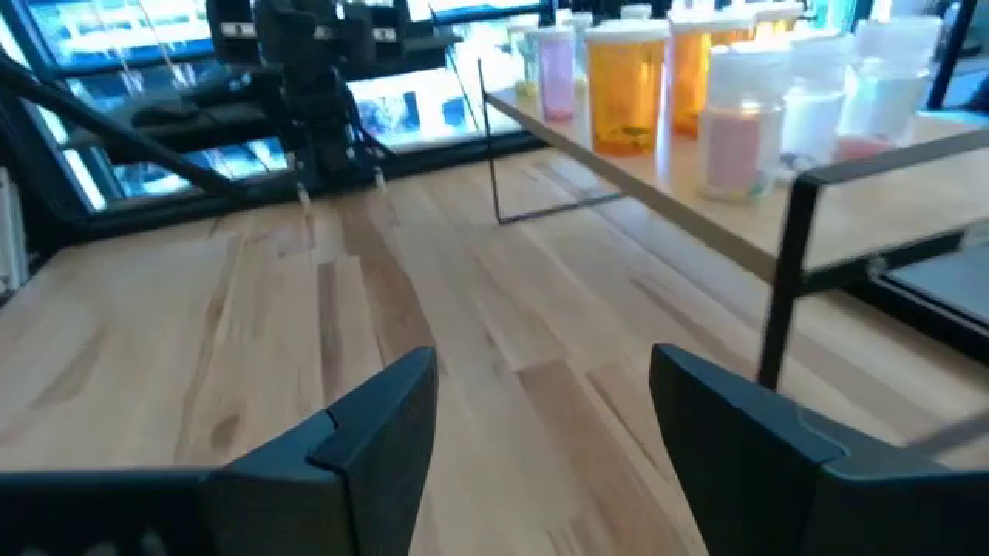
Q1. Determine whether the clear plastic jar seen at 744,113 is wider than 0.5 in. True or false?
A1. True.

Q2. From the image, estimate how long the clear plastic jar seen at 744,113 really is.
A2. My estimate is 2.5 in.

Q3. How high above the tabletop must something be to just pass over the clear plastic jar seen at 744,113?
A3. Its top is 8.2 in up.

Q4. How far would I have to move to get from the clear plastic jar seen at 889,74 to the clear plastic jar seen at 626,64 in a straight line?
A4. Straight line: 4.7 in.

